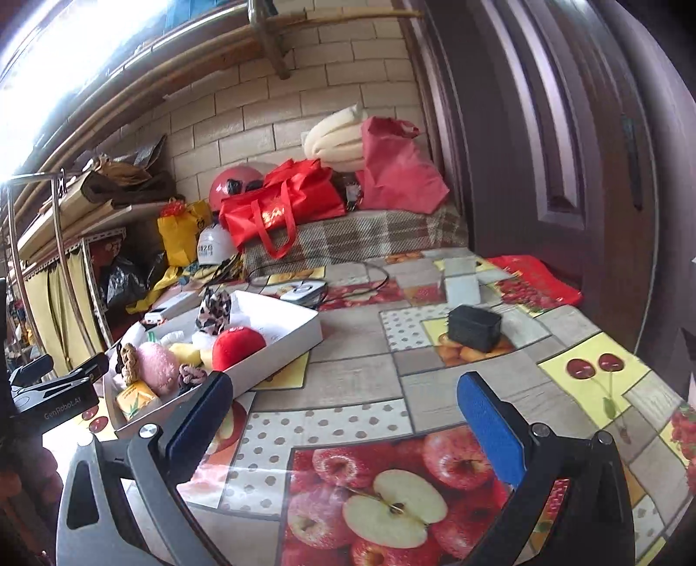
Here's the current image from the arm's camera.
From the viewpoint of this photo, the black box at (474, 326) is 28.5 centimetres away.
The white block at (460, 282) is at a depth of 39.4 centimetres.
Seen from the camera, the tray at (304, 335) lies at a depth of 33.8 centimetres.
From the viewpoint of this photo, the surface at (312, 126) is 98.5 centimetres away.
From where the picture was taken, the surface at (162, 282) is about 89.9 centimetres away.
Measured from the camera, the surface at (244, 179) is 87.7 centimetres away.
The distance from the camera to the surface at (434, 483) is 14.8 centimetres.
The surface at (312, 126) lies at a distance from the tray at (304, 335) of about 101.7 centimetres.
